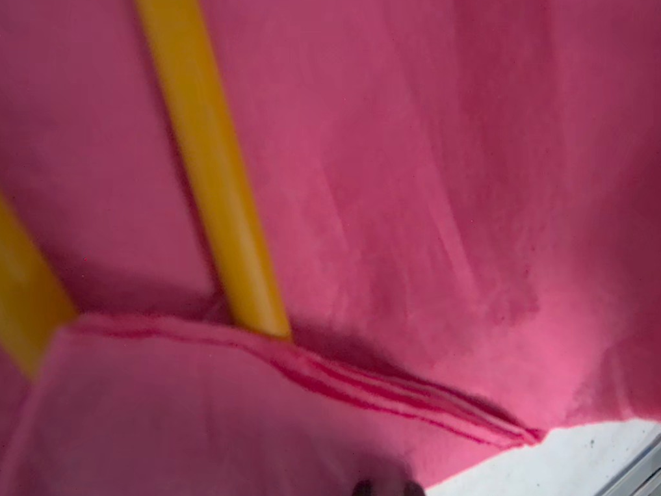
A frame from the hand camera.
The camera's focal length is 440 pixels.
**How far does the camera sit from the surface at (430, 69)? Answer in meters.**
0.06

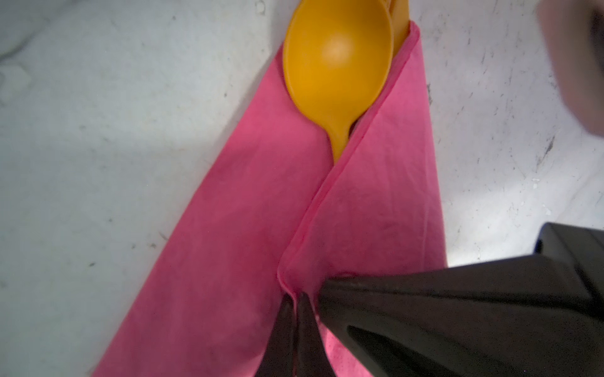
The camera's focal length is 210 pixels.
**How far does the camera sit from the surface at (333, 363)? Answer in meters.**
0.11

